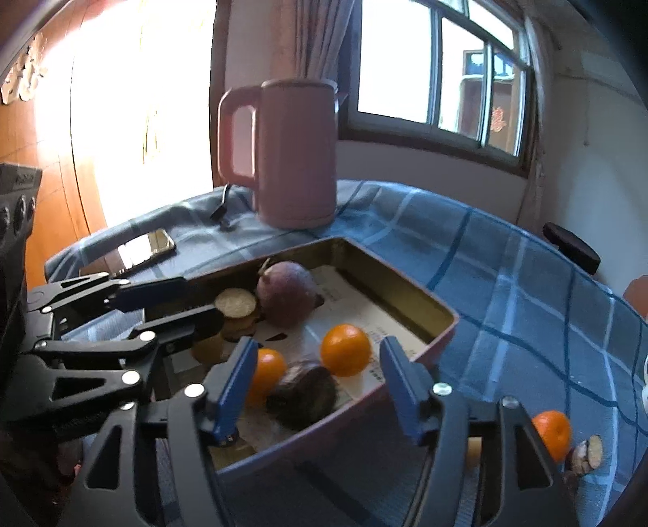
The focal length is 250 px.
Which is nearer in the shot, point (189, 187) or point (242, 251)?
point (242, 251)

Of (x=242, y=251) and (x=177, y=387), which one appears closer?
(x=177, y=387)

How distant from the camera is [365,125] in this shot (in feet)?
3.362

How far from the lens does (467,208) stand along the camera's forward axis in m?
0.339

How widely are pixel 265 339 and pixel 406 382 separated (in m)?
0.136

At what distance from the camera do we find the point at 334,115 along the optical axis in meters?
0.308

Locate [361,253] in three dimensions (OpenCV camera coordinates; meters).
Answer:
(0.042, -0.022, 0.231)

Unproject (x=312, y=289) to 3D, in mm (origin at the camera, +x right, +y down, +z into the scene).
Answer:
(-3, 9, 192)

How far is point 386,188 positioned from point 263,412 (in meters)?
0.393

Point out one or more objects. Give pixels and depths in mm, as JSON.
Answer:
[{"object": "tablecloth", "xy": [506, 283], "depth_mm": 253}, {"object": "dark fruit", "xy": [301, 395], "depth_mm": 123}]

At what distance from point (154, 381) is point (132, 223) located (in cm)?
36.1

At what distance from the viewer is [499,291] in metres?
0.246

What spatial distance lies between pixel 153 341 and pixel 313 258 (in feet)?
0.584

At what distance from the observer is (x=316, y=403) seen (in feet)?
0.416

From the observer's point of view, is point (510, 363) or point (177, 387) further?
point (510, 363)

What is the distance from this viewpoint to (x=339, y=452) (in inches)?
4.77

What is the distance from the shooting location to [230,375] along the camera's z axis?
8.3 cm

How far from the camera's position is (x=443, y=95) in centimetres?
105.3
